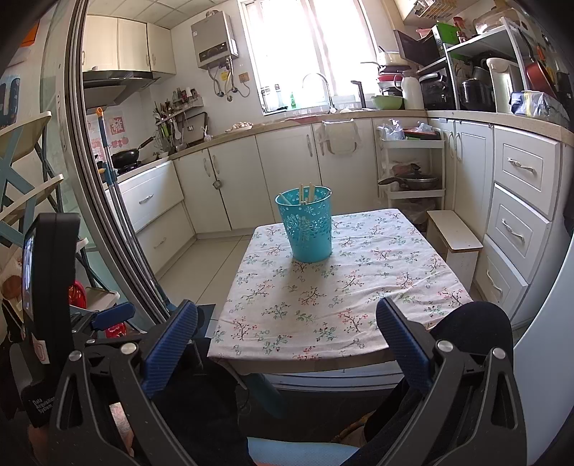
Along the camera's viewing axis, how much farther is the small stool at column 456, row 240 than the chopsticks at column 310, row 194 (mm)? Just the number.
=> 172
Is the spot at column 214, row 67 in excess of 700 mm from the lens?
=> yes
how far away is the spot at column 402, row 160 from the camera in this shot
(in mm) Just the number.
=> 1126
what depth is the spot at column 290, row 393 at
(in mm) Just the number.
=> 615
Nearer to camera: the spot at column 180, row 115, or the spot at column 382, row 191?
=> spot at column 382, row 191
